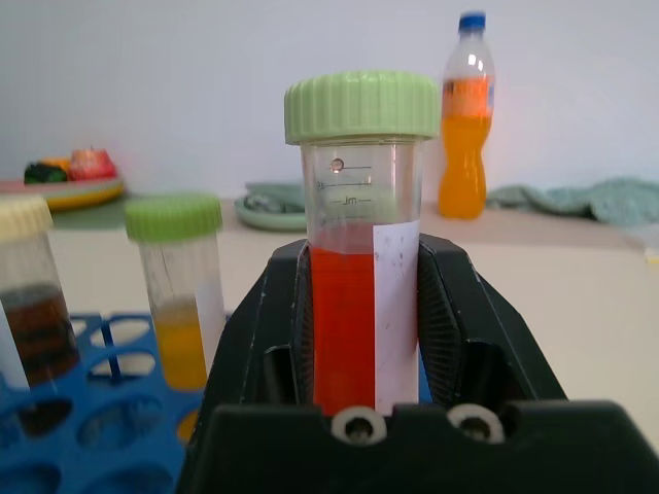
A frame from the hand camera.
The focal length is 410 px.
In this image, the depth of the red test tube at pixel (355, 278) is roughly 8.6 centimeters.
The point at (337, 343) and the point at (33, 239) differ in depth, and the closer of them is the point at (337, 343).
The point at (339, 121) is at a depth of 7.7 centimeters.
